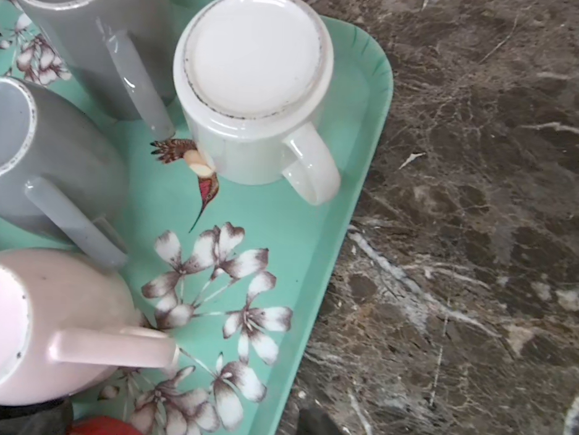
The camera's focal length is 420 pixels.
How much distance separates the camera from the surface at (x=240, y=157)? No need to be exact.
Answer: 23 centimeters.
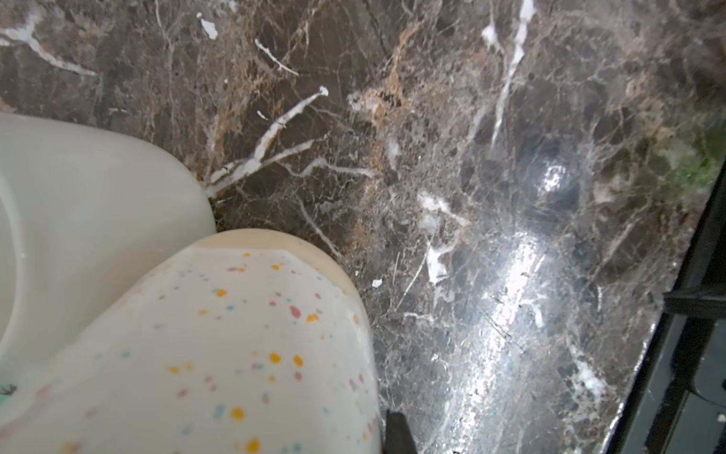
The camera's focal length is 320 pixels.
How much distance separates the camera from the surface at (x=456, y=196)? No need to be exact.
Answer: 16 centimeters.
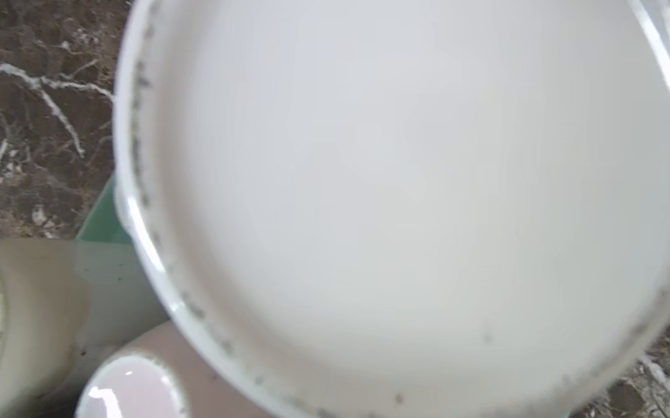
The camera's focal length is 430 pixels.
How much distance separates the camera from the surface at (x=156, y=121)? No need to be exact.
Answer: 6 centimeters.
